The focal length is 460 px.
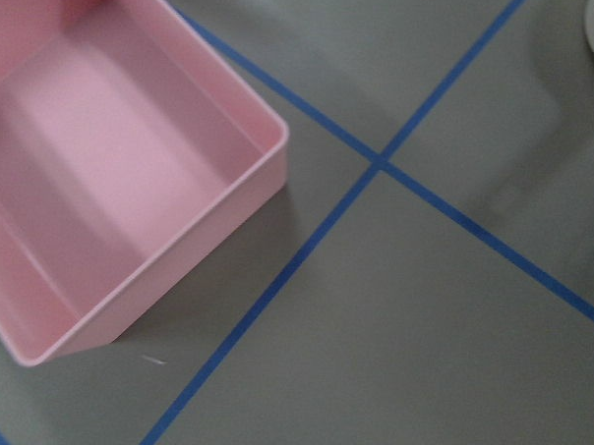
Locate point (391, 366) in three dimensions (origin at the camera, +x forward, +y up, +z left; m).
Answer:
(0.379, -0.120, -0.079)

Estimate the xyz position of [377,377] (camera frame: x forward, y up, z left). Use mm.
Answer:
(378, -129, -66)

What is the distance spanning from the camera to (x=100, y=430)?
38.5cm

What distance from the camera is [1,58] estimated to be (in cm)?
44.8

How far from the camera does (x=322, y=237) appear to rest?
410 mm

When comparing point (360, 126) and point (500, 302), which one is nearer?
point (500, 302)

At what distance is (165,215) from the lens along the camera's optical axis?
1.376 ft

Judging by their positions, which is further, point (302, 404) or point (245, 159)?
point (245, 159)

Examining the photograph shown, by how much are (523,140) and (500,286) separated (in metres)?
0.136

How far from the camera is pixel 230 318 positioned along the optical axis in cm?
39.9

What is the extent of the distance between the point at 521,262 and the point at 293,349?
0.208 meters

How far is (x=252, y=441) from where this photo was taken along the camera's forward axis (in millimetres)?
374

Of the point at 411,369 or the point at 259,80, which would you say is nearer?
the point at 411,369

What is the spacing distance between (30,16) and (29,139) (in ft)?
0.386

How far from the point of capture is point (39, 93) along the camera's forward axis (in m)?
0.458

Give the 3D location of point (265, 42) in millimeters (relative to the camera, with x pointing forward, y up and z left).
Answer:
(465, 182, 32)

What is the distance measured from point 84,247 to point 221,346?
0.157 metres

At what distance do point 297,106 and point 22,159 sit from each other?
0.272m

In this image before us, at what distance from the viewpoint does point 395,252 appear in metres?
0.402

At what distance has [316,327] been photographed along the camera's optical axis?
392mm

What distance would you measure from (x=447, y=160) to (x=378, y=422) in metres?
0.236
